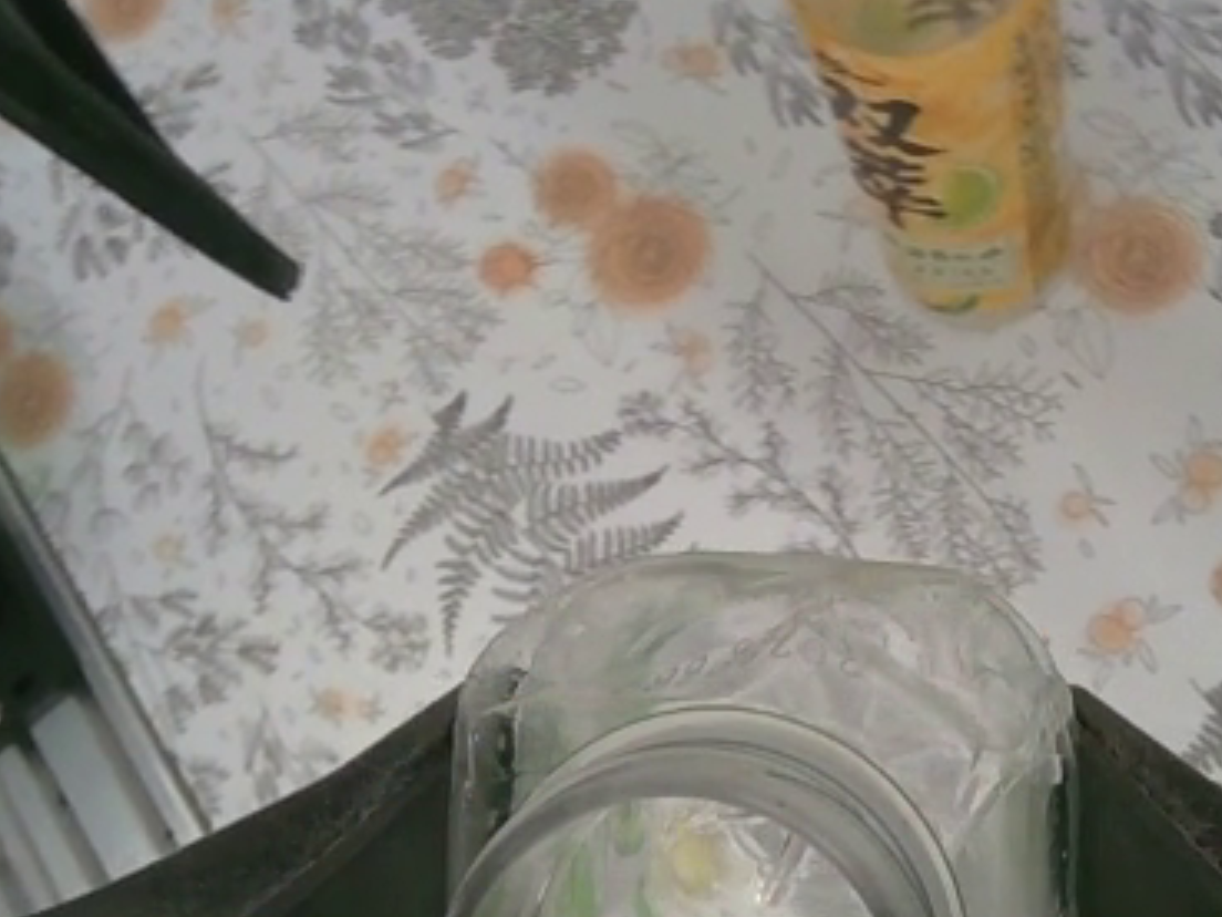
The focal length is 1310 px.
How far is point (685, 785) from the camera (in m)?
0.109
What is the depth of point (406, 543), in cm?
47.7
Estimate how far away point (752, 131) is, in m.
0.481
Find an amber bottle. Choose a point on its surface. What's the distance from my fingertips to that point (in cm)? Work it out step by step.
Where the fingertips would meet: pixel (774, 704), depth ≈ 14.9 cm
Amber bottle: pixel (934, 61), depth ≈ 28.7 cm
Ahead = object depth − fingertip depth = 28.7 − 14.9 = 13.8 cm
Right of the fingertips ≈ 3.4 cm
Down from the fingertips ≈ -12.4 cm
Total distance = √(ahead² + right² + down²) = √(13.8² + 3.4² + (-12.4)²) = 18.9 cm
